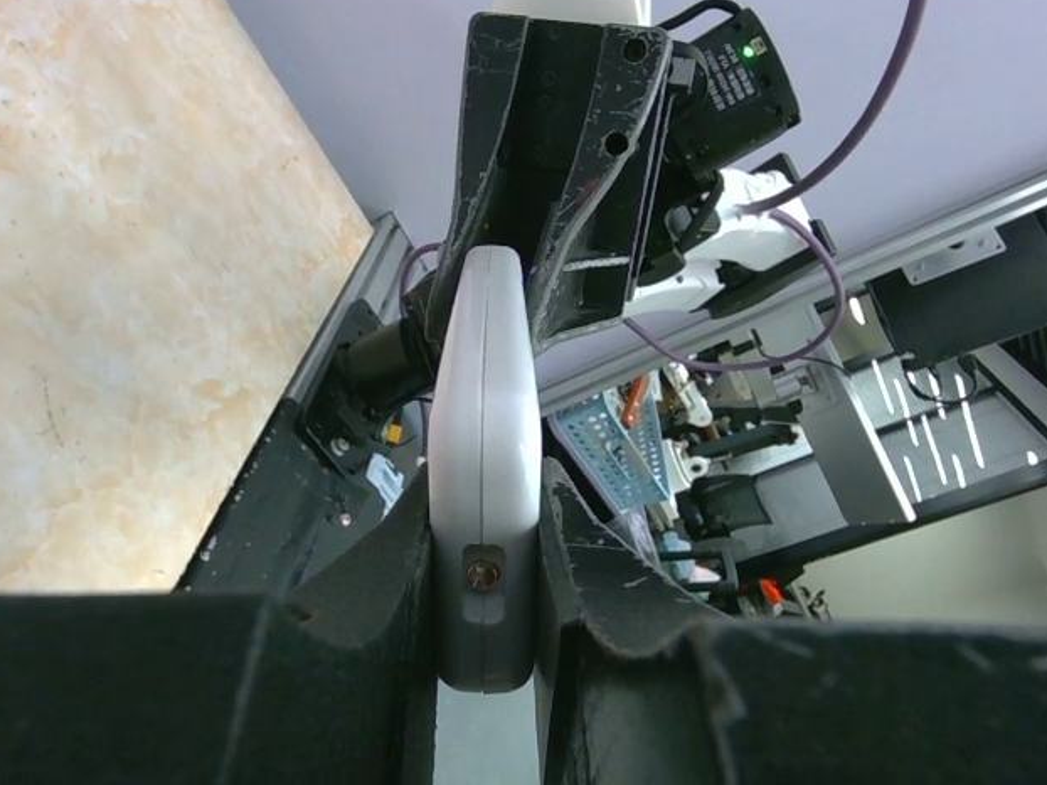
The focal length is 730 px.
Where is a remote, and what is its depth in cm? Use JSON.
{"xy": [485, 432], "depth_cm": 10.4}
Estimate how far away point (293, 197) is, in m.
0.629
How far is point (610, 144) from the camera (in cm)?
24.2
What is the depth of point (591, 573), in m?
0.089
